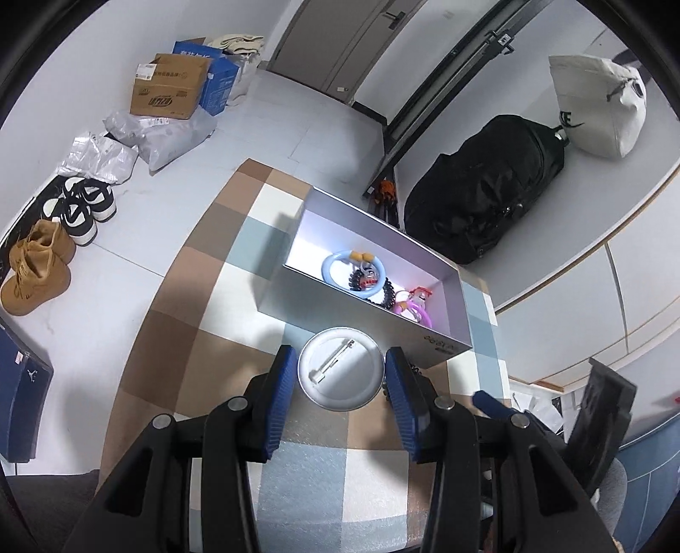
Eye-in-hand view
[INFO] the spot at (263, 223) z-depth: 24.3 centimeters
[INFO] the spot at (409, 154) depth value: 122.4 centimeters
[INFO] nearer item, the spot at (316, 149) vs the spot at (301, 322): The spot at (301, 322)
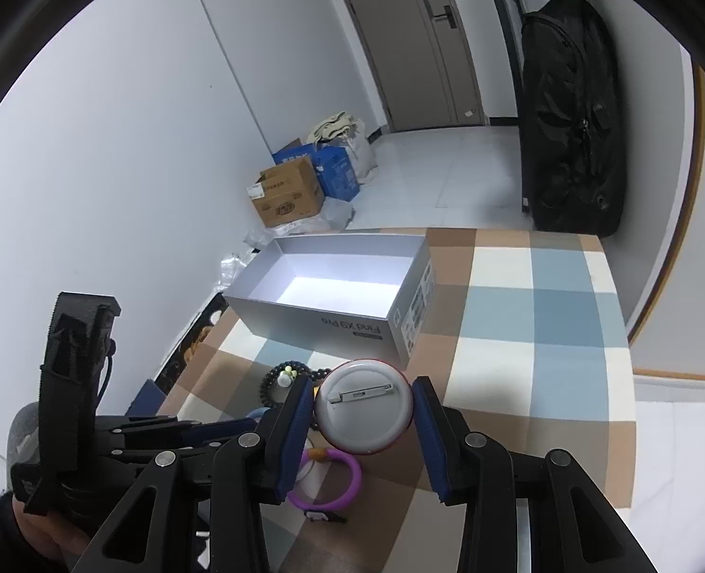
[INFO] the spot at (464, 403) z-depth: 18.0 centimeters
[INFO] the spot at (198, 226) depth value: 101.3 centimeters
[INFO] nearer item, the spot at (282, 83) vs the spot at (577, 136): The spot at (577, 136)
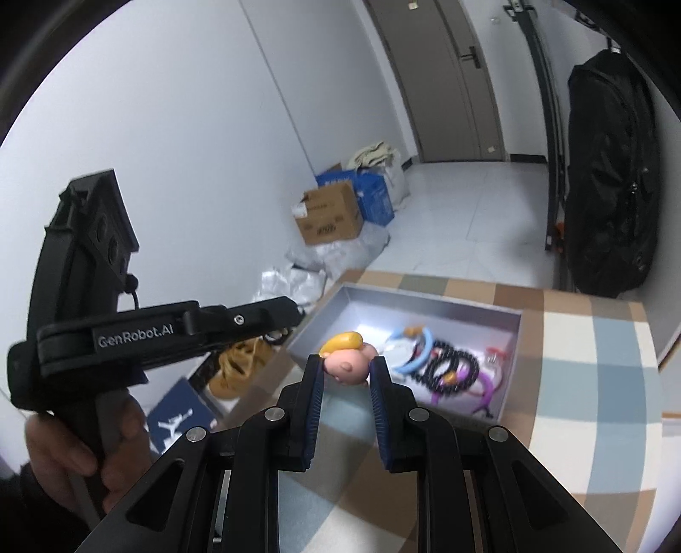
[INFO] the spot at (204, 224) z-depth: 85.9 centimeters
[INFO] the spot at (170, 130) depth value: 64.0 centimeters
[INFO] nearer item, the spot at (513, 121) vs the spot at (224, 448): The spot at (224, 448)
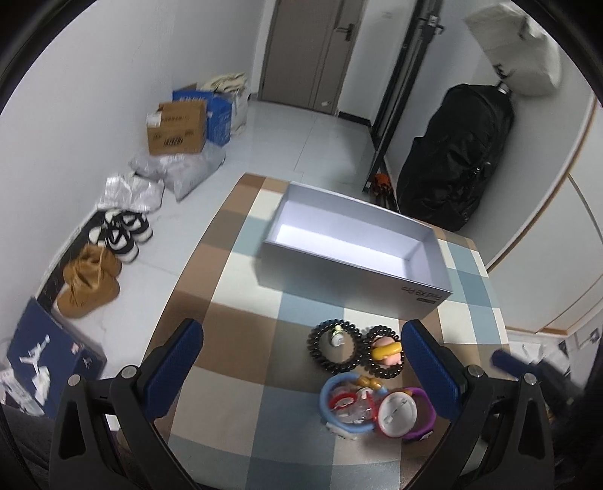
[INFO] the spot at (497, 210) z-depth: 38.9 centimeters
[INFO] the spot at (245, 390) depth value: 15.6 centimeters
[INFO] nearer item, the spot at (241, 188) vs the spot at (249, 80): The spot at (241, 188)
